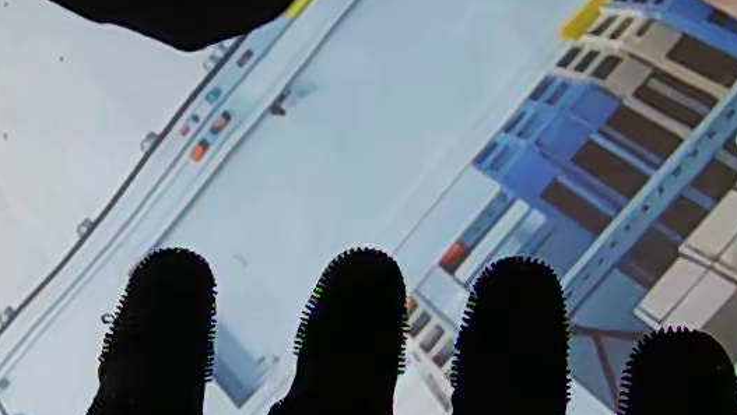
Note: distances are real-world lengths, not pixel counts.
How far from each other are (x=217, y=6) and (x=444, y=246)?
0.304 metres

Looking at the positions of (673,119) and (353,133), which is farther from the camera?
(353,133)

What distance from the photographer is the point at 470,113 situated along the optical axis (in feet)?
1.822

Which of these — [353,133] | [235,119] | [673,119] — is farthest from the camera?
[235,119]

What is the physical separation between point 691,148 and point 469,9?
0.613 ft

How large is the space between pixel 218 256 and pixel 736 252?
1.143ft

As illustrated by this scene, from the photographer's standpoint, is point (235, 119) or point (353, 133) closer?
point (353, 133)

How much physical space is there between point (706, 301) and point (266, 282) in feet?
0.940

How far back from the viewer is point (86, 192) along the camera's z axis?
26.34 inches

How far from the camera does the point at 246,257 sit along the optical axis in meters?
0.580

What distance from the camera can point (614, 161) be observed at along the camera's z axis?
0.507 metres

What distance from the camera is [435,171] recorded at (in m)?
0.549

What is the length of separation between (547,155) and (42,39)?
0.537 meters

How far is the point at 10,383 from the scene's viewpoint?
62.4 cm

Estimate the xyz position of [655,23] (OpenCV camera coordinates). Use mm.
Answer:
(184, -121, 530)

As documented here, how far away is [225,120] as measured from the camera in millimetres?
634

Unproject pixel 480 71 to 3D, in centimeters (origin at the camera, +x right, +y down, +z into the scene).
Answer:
(7.7, -9.7, 56.4)

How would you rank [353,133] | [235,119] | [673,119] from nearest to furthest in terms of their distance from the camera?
1. [673,119]
2. [353,133]
3. [235,119]

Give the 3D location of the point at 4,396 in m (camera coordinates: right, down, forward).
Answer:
(-0.313, 0.163, 0.622)

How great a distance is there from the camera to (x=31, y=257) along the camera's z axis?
66.4 centimetres

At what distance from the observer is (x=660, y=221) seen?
48.7 centimetres

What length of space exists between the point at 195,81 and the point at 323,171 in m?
0.164
